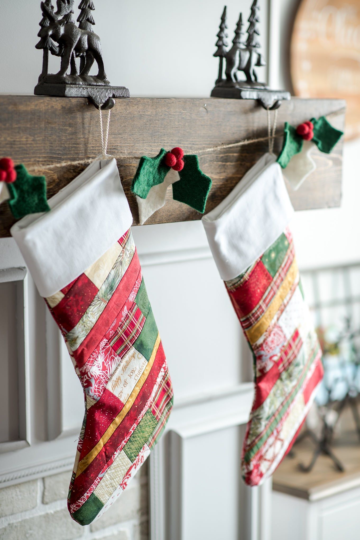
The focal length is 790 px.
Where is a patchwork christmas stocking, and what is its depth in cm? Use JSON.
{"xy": [100, 329], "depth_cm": 98.4}
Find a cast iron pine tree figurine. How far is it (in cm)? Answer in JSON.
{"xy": [221, 44], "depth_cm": 111.0}
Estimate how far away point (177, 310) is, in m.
1.280
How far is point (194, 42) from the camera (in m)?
1.233
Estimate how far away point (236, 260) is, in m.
1.089
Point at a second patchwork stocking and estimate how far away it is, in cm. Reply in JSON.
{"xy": [267, 313], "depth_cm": 114.1}
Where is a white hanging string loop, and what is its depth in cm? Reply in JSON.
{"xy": [102, 132], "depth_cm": 99.5}
